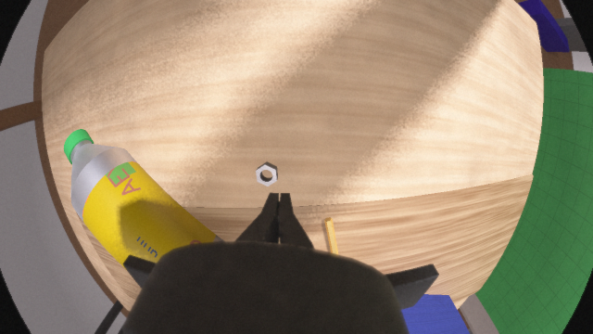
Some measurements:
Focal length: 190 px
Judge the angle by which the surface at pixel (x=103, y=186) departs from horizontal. About 56 degrees.
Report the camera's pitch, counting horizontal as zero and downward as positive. About 71 degrees.
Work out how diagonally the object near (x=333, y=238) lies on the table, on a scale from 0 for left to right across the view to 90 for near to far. About 76 degrees.
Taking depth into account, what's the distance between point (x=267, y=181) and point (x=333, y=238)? About 6.6 cm.
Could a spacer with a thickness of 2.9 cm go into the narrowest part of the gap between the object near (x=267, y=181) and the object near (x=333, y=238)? Yes.
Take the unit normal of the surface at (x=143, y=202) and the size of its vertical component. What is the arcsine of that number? About 11 degrees.
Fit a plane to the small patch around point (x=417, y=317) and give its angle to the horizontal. About 90 degrees.
